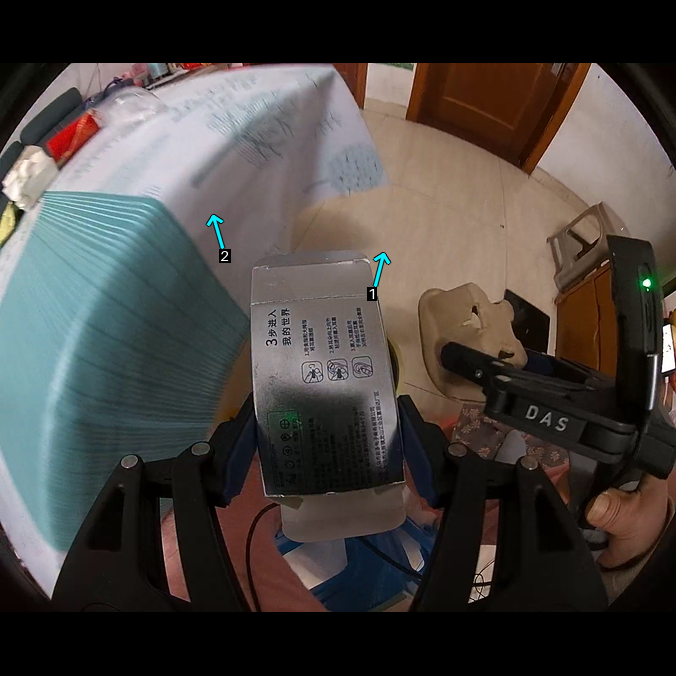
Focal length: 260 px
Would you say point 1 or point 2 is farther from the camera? point 1
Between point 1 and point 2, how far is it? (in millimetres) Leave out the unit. 989
